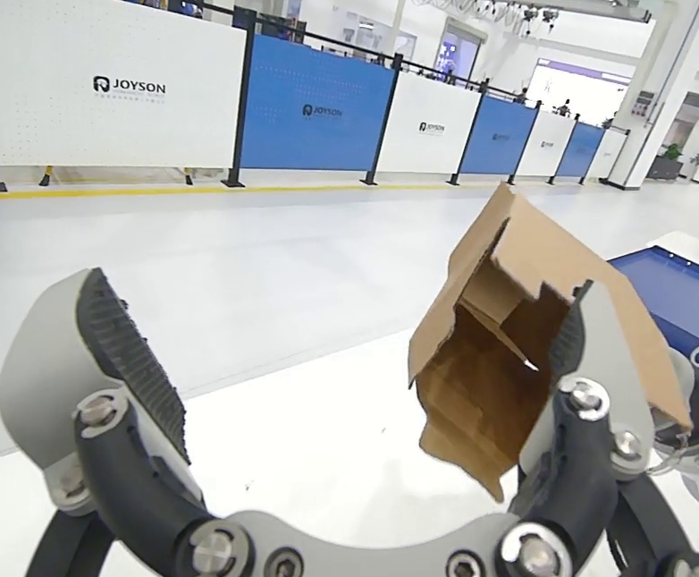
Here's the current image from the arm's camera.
Seen from the camera, of the carton near (x=496, y=364) and the spot at (x=630, y=119) the further one is the spot at (x=630, y=119).
Looking through the camera, the spot at (x=294, y=356) is about 5.3 ft away.
The spot at (x=238, y=215) and the spot at (x=266, y=310) differ in depth, and the closer of them is the spot at (x=266, y=310).
The spot at (x=177, y=325) appears at a camera distance of 5.3 ft.
Of the spot at (x=292, y=104) and the spot at (x=400, y=279), the camera is farther from the spot at (x=292, y=104).
The vector from the spot at (x=630, y=119) to the carton near (x=496, y=364) has a length of 22.4 ft.
